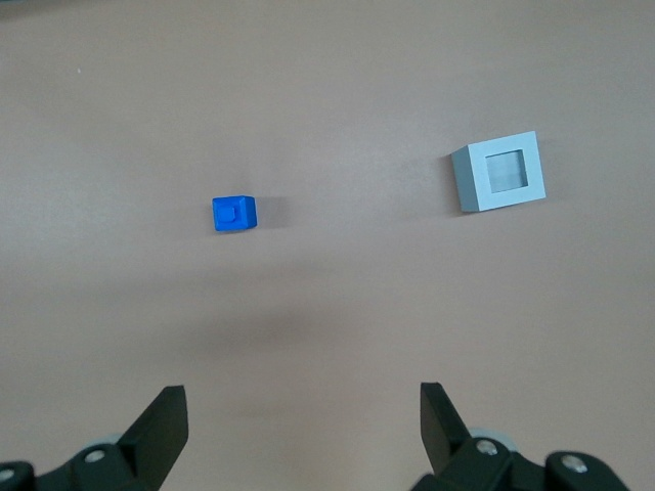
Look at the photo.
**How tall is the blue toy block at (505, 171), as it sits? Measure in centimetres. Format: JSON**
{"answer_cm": 7.7}

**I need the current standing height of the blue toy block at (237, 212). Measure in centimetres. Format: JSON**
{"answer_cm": 8.0}

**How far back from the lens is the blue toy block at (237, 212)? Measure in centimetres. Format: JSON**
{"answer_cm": 53.4}

